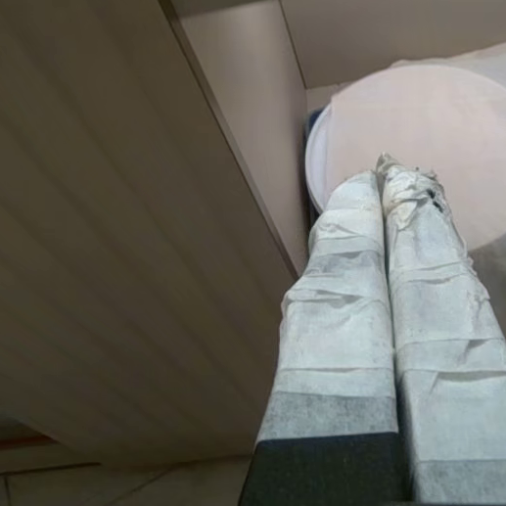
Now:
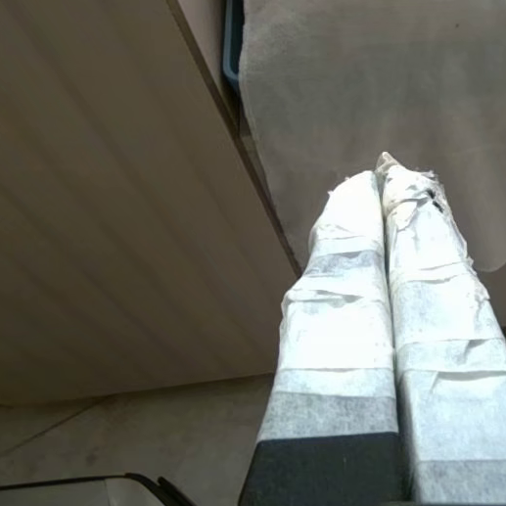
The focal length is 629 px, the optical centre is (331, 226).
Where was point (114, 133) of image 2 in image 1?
[248, 334]
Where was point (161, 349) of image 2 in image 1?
[243, 434]
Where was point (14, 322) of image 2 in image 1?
[143, 421]
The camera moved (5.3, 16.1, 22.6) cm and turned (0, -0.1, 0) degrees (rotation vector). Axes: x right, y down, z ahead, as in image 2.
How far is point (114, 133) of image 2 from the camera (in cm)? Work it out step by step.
In image 1: (248, 334)
Lens distortion: small
Without the rotation = (248, 334) rotated by (0, 0.1, 0) degrees = (249, 334)
Shift in y = 334 − 133 = 201 px
Pixels from centre = 334 − 226 = 108 px
Depth = (focal length × move down − pixels from centre × move ahead) / shift = (629 × 16.1 − 108 × 22.6) / 201 = (10126.9 − 2440.8) / 201 = 7686.1 / 201 = 38.2 cm
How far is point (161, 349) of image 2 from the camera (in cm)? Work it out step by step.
In image 1: (243, 434)
Lens distortion: small
Without the rotation = (243, 434) rotated by (0, 0.1, 0) degrees = (244, 434)
Shift in y = 434 − 349 = 85 px
Pixels from centre = 434 − 226 = 208 px
Depth = (focal length × move down − pixels from centre × move ahead) / shift = (629 × 16.1 − 208 × 22.6) / 85 = (10126.9 − 4700.8) / 85 = 5426.1 / 85 = 63.8 cm
